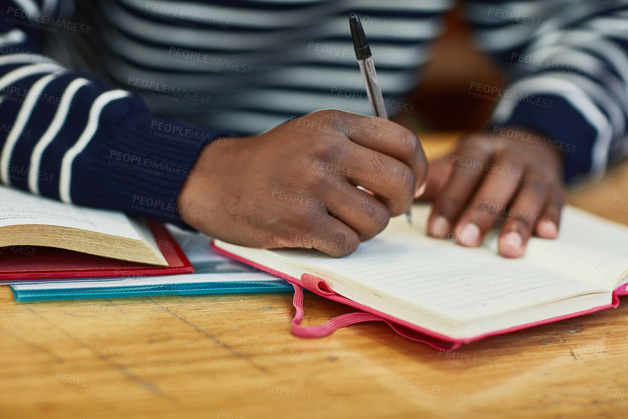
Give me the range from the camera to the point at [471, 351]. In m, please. 0.330 m.
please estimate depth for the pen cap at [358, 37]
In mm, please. 392 mm.
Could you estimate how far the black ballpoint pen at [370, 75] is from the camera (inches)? 15.8 in.
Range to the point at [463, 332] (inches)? 12.4 in.
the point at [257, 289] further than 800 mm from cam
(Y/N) N.
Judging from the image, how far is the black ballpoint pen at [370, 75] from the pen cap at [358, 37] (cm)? 2.3 cm.
